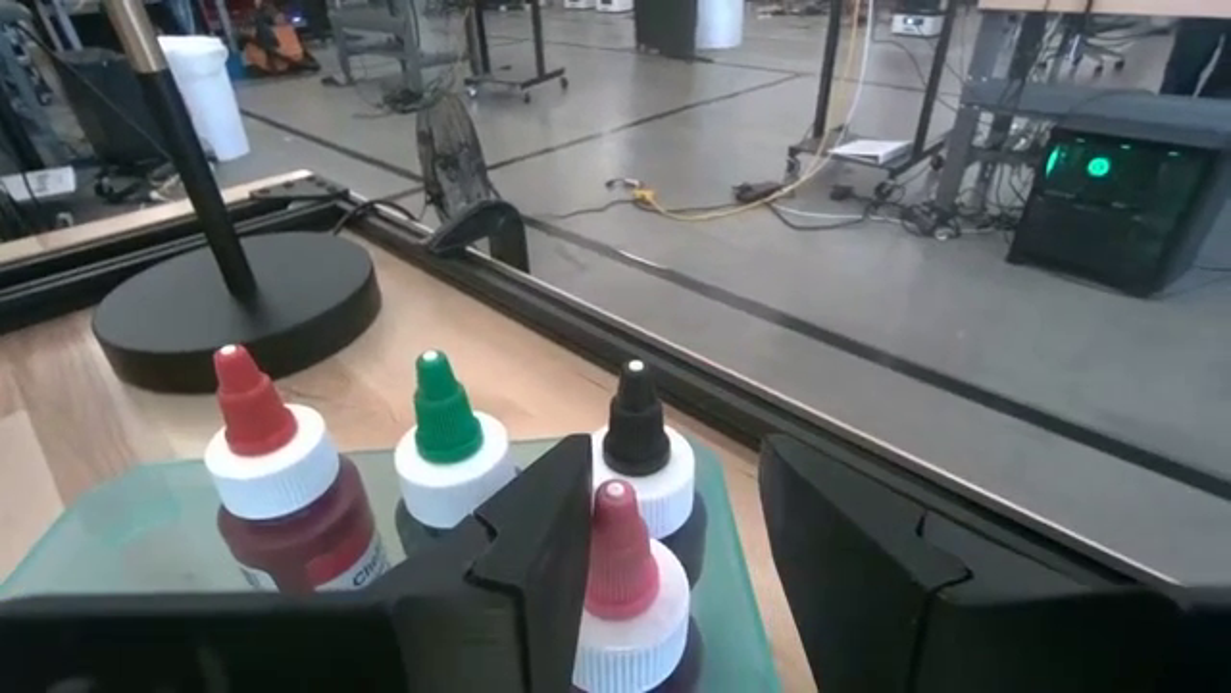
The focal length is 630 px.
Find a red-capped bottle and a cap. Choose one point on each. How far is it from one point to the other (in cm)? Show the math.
Red-capped bottle: pixel (297, 526), depth ≈ 15.1 cm
Cap: pixel (447, 430), depth ≈ 14.1 cm
Gap in the image plane ≈ 4.7 cm
Depth gap = 15.1 - 14.1 = 1.0 cm
Straight-line distance = √(gap in the image plane² + depth gap²) = √(4.7² + 1.0²) = 4.8 cm
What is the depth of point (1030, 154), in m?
2.353
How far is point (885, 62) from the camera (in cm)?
380.0
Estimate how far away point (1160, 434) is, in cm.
150.3
